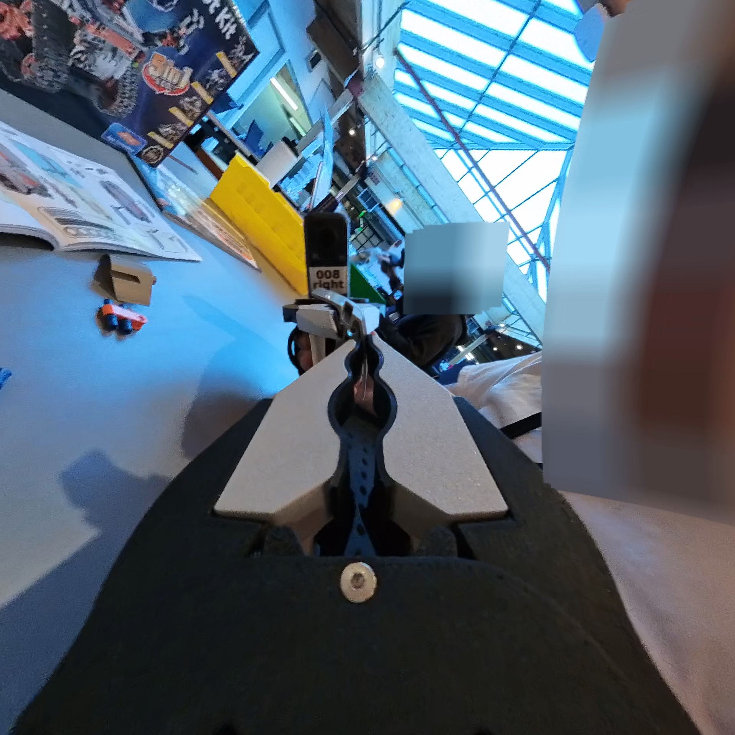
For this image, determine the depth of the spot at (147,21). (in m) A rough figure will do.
approx. 0.31 metres
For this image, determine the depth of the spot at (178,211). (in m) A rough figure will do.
approx. 0.41 metres
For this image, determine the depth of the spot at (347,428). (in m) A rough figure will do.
approx. 0.32 metres
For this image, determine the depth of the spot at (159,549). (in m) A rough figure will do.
approx. 0.06 metres
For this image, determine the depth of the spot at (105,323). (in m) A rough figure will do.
approx. 0.19 metres
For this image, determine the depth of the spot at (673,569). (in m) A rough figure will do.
approx. 0.20 metres
